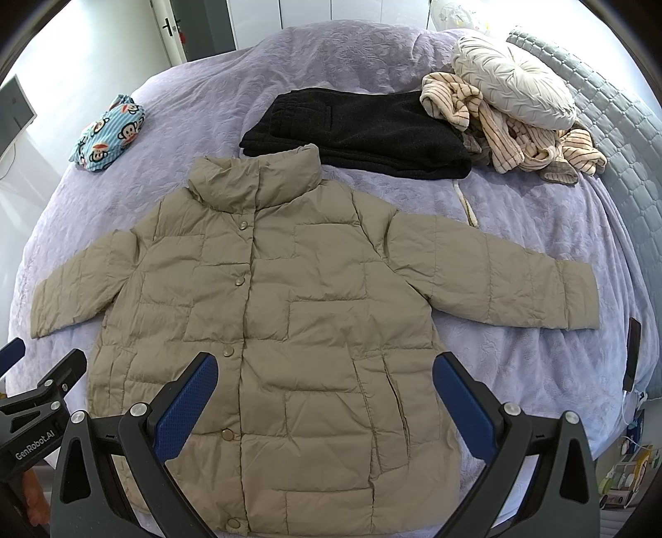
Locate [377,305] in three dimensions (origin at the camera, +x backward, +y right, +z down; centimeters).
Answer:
(-30.4, 6.5, 2.7)

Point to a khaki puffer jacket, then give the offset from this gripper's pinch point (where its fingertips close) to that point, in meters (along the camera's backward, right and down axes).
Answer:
(290, 315), offset (-0.173, -0.042, 0.002)

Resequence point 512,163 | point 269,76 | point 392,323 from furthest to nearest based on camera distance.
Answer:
1. point 269,76
2. point 512,163
3. point 392,323

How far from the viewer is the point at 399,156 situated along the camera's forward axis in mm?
416

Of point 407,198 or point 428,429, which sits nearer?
point 428,429

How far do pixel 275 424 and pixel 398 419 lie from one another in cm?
13.3

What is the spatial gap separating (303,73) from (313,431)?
843 mm

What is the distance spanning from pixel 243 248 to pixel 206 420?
0.766ft

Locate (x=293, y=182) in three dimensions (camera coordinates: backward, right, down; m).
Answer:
(-0.362, -0.046, -0.152)

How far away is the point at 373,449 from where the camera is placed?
225mm

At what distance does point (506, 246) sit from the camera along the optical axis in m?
0.339

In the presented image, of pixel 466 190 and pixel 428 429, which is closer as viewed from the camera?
pixel 428 429

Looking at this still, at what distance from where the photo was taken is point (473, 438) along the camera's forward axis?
0.065 meters

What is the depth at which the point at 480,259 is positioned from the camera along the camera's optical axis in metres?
0.327

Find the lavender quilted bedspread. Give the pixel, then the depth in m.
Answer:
(517, 364), 0.277 m

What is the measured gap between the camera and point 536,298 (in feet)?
0.973

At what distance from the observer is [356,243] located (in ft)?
1.132

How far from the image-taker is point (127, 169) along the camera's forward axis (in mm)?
457

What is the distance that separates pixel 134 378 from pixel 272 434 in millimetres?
197
